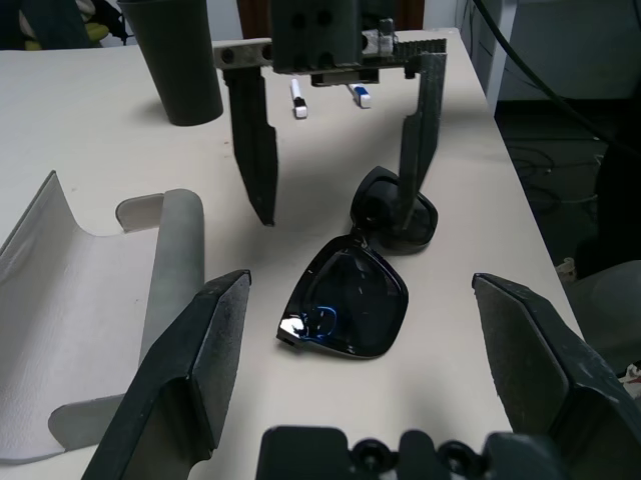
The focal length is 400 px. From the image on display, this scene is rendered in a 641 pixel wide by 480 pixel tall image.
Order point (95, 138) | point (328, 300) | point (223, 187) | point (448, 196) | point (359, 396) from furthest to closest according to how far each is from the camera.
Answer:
point (95, 138) → point (223, 187) → point (448, 196) → point (328, 300) → point (359, 396)

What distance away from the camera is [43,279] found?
0.211 meters

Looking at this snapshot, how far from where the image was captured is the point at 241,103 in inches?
7.15

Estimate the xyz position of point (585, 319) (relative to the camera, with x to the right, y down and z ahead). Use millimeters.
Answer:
(243, 71, 353)

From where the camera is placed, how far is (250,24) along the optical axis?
1756 mm

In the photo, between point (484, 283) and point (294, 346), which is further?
point (294, 346)

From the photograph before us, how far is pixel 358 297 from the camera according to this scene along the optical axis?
190 mm

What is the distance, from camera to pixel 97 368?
18.5 cm

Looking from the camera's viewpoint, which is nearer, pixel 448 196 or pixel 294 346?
pixel 294 346

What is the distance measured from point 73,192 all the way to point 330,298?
254 mm

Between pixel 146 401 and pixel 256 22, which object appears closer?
pixel 146 401

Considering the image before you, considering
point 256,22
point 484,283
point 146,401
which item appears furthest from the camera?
point 256,22

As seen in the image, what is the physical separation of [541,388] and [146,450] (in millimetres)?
76

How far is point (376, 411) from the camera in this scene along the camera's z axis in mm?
155

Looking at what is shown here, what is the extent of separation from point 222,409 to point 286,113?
0.359m

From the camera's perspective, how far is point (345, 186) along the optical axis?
0.287m

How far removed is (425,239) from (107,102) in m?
0.457

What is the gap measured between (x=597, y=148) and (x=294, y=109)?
1861 mm

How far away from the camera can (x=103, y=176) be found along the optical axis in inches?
13.18

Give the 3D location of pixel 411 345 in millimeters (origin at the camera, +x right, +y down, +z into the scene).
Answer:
(41, 47, 177)

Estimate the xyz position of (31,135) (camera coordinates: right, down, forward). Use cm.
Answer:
(-31.8, -11.8, 42.3)

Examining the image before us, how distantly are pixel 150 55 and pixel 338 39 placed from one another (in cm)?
28.5

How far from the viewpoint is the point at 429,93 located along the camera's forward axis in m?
0.175
